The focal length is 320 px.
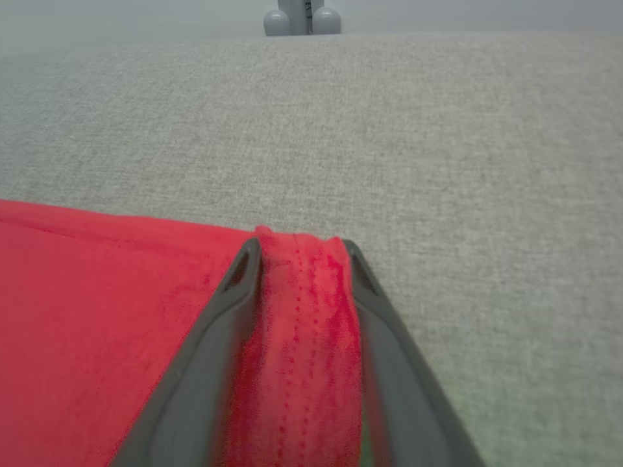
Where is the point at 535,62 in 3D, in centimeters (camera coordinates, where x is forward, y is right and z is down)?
(15.0, 10.8, -8.3)

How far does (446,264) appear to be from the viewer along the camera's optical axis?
98mm

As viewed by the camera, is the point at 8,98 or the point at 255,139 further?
the point at 8,98

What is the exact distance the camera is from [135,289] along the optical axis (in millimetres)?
101

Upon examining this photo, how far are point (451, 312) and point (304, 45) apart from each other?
16.2 centimetres

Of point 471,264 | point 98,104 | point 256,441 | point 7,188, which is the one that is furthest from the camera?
point 98,104

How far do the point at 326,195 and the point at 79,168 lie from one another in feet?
0.365

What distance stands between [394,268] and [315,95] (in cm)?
9.3

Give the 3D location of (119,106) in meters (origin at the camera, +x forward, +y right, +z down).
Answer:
(0.158, -0.100, -0.067)

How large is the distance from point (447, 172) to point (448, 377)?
0.229 feet

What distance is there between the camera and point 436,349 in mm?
86

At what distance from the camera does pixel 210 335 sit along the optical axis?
7.2 centimetres

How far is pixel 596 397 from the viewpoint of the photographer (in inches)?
3.08

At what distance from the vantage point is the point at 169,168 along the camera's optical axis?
0.129m

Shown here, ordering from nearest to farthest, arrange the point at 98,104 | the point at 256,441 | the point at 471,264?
the point at 256,441
the point at 471,264
the point at 98,104

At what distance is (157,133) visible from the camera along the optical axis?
142 mm

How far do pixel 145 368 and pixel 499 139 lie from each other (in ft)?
0.478

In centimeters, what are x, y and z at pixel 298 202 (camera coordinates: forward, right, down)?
(11.4, -0.5, -1.1)

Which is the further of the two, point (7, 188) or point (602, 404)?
point (7, 188)

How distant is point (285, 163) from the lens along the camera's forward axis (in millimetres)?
125

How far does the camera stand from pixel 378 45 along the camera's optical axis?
0.559 feet

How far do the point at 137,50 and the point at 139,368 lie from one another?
0.653 ft

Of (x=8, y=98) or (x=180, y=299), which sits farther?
(x=8, y=98)
